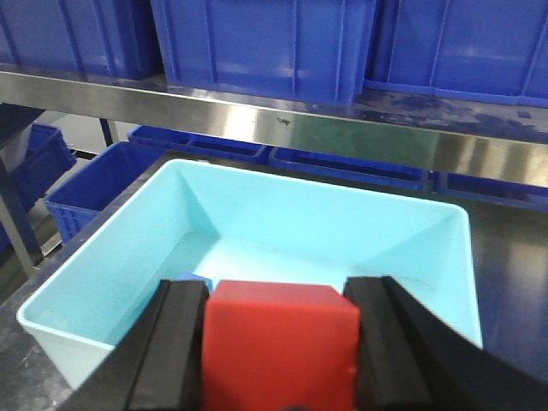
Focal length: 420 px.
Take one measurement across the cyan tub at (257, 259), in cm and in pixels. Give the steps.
Real size ≈ 35.3 cm
Edge pixels: (43, 282), (470, 237)
Size in pixels = √((470 − 43)² + (282 − 237)²) = 429 px
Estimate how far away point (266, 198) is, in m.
0.463
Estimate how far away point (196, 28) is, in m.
0.628
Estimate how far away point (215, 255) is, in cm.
49.4
